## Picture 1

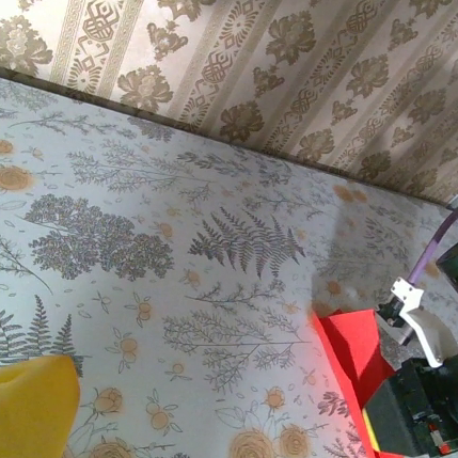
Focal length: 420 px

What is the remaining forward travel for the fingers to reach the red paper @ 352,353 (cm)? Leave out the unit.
24.1
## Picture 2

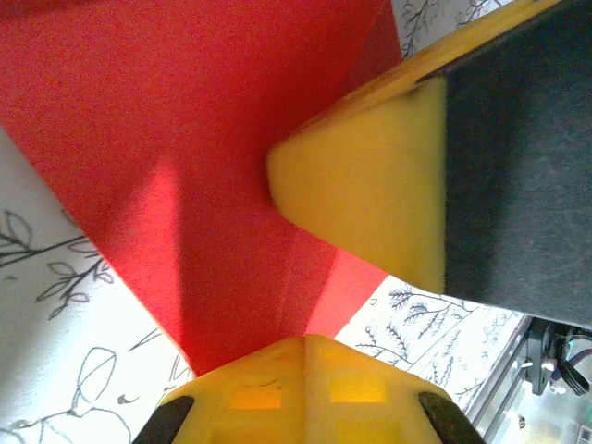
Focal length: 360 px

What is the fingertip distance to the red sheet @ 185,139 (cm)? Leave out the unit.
6.1
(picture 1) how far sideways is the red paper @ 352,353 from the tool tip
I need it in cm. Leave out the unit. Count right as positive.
7.3
